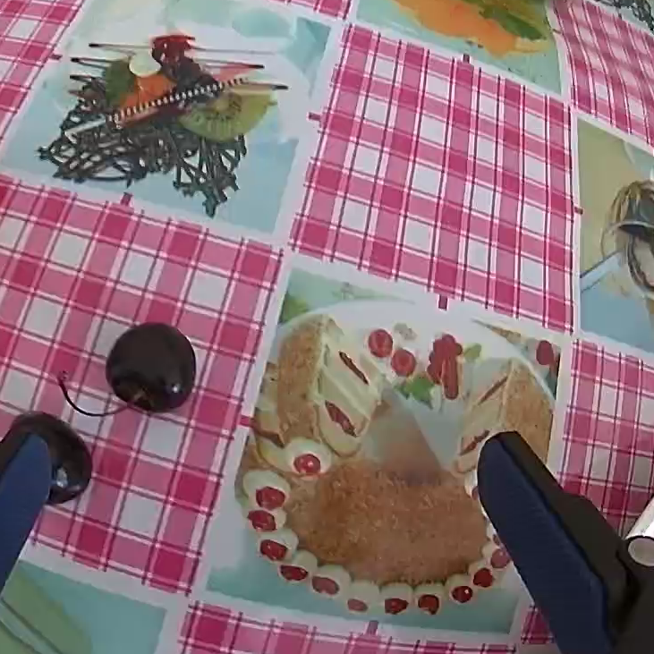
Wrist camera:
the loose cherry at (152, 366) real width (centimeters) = 2.8
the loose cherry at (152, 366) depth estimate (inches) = 6.3
